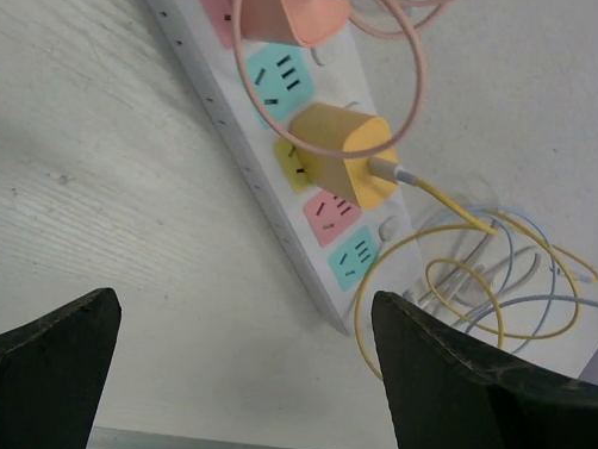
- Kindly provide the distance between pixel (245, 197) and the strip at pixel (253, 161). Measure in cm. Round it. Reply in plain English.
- It comes to 4 centimetres.
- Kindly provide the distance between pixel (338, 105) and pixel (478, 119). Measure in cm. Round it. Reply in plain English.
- It comes to 16 centimetres.
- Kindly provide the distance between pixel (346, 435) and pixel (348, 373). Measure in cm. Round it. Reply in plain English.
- It comes to 8 centimetres.
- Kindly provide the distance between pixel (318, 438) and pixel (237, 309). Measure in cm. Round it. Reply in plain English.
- It comes to 18 centimetres.
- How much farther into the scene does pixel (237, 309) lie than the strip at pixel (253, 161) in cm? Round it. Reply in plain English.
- It's 6 centimetres deeper.
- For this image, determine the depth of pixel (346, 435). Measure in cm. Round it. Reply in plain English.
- The depth is 43 centimetres.
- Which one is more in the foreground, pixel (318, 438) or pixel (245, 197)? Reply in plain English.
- It looks like pixel (245, 197) is nearer.
